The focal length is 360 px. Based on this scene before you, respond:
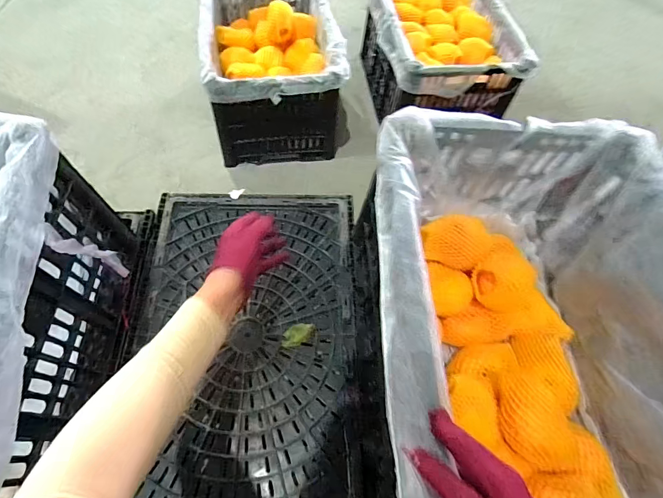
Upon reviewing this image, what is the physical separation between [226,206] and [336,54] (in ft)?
1.662

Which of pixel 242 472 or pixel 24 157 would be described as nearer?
pixel 24 157

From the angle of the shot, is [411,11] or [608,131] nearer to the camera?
[608,131]

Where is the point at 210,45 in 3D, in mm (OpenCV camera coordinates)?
(-307, -513, 890)

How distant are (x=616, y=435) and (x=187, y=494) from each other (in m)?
0.575

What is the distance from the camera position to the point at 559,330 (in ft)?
1.838

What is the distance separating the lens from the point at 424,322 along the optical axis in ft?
1.106

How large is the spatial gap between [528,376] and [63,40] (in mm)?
1855

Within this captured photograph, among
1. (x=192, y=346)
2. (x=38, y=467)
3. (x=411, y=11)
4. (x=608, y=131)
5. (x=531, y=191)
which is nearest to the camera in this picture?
(x=38, y=467)

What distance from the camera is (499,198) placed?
59.8cm

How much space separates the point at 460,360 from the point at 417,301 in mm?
259

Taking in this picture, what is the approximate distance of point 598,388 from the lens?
508 mm

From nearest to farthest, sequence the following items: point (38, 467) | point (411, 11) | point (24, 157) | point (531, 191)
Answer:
point (38, 467), point (24, 157), point (531, 191), point (411, 11)

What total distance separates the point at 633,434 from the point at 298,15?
114.6 centimetres

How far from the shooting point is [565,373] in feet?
1.787

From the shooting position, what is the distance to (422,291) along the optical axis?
350mm

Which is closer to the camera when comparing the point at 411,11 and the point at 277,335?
the point at 277,335

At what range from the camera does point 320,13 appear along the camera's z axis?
103.0cm

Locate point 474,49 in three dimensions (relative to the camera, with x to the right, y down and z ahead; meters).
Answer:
(0.406, -0.567, 1.039)

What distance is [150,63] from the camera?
130.6 cm

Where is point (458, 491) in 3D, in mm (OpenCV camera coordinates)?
(86, 166, 253)

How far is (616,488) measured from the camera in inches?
18.63

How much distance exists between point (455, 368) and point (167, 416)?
1.321ft
